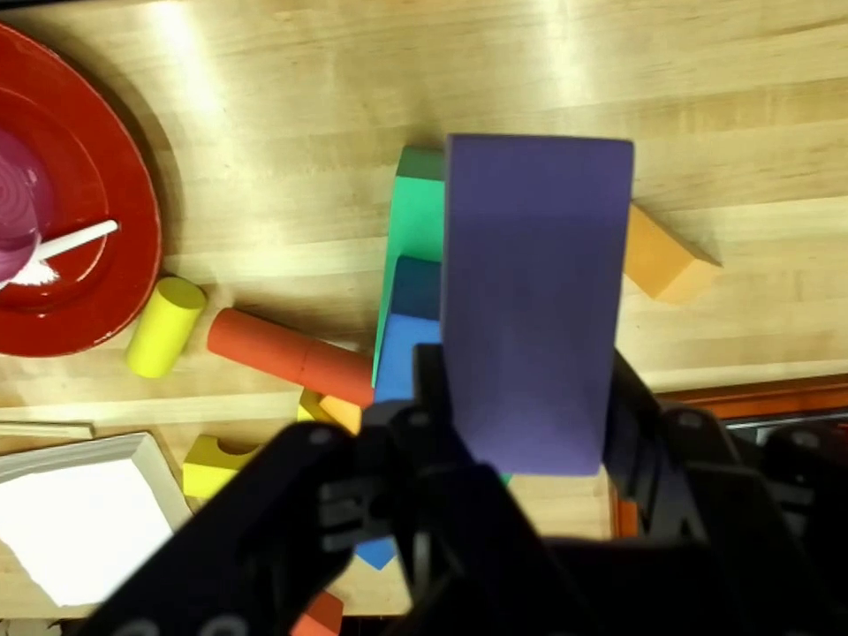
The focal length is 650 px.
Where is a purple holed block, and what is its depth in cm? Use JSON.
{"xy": [538, 291], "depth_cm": 13.7}
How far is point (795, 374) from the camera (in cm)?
50.6
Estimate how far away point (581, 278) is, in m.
0.136
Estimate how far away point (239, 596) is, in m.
0.083
